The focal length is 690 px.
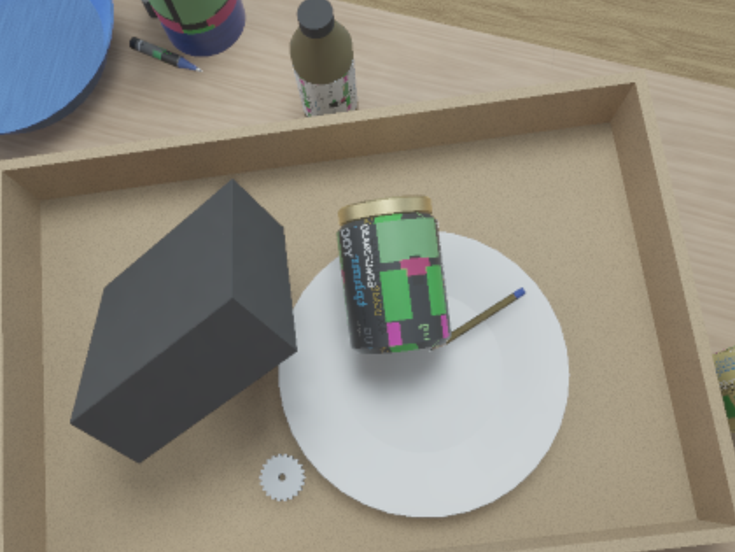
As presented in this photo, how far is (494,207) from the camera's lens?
0.68 meters

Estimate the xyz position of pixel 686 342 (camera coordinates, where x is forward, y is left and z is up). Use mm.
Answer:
(579, -265, -56)

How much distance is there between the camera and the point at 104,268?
0.67 m

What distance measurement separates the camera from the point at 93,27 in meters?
0.75

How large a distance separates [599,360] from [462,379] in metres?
0.13

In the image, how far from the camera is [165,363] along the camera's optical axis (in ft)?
1.53

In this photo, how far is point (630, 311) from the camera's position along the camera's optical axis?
64.5cm

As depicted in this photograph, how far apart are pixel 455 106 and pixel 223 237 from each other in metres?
0.25

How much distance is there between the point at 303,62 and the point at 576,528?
0.47 m

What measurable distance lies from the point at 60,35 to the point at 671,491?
762mm

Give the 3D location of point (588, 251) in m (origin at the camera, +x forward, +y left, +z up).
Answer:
(0.662, -0.210, 0.022)

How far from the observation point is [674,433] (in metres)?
0.61

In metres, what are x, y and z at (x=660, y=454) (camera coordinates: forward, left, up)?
(0.609, -0.259, -0.159)

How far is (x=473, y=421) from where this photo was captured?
61.8 cm

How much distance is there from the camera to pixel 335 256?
0.67 m

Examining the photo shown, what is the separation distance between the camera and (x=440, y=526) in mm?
597
